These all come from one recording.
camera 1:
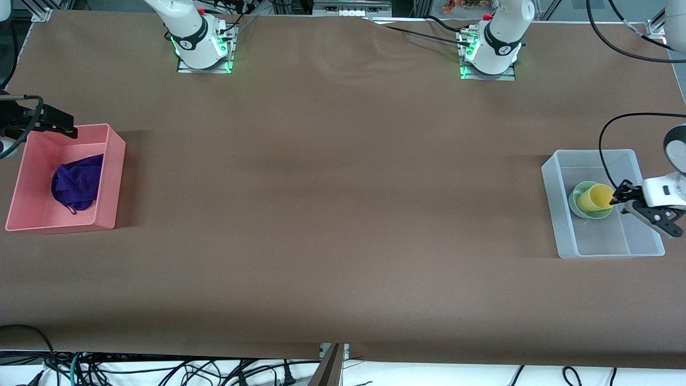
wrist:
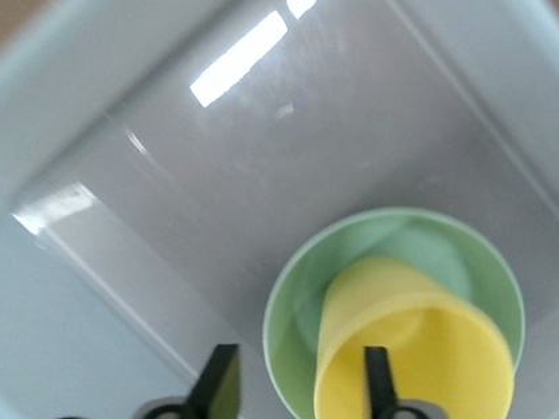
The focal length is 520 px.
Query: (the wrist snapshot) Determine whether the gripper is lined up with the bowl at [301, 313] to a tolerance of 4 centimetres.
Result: yes
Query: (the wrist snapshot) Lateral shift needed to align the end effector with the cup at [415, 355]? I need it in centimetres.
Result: 5.3 centimetres to the right
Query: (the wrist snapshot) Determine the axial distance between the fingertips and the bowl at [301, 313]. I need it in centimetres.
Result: around 11.6 centimetres
